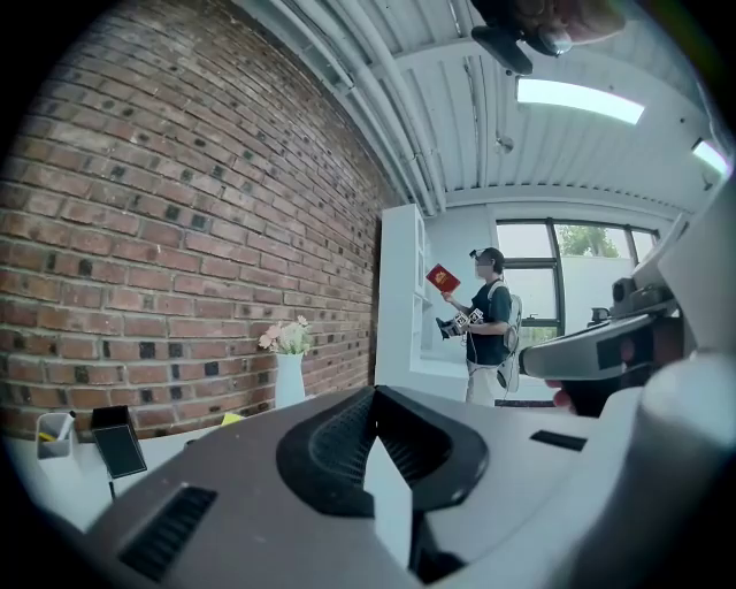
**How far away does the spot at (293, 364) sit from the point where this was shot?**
About 0.437 metres from the camera.

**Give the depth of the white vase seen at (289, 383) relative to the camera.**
The camera is 0.429 metres from the white vase seen at (289, 383).

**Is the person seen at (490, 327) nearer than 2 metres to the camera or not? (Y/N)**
Y

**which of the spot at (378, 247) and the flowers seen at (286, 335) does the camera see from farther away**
That's the spot at (378, 247).

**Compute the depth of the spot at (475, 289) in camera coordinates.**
Its depth is about 1.963 metres.

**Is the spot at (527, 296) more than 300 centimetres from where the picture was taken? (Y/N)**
N

